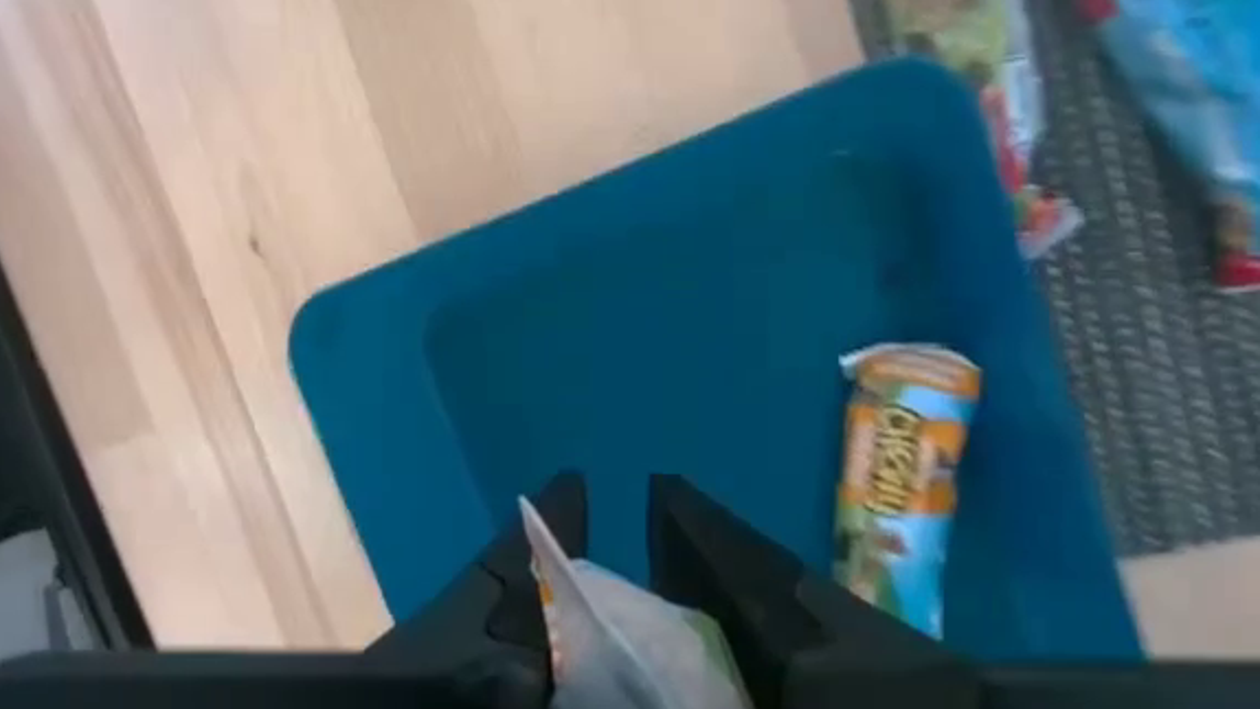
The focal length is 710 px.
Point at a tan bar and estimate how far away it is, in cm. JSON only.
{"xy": [894, 484], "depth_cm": 21.1}
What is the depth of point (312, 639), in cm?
30.4
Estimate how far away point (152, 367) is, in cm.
30.5
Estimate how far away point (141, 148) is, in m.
0.29
